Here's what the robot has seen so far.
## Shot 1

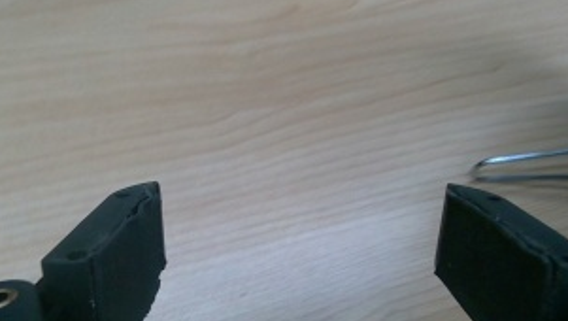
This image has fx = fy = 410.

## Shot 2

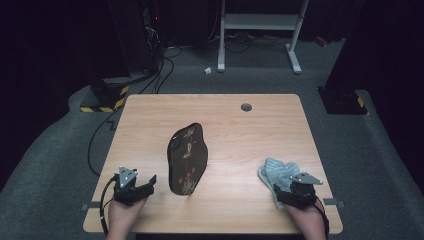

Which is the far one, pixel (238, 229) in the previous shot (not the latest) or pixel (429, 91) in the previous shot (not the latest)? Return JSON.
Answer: {"answer": "pixel (429, 91) in the previous shot (not the latest)"}
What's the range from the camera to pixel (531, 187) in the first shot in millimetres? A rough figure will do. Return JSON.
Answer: {"answer_mm": 184}
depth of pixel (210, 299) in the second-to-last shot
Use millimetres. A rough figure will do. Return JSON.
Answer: {"answer_mm": 144}
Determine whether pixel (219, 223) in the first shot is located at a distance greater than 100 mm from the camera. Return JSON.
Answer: {"answer": true}
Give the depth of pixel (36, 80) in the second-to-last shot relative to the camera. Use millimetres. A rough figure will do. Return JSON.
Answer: {"answer_mm": 218}
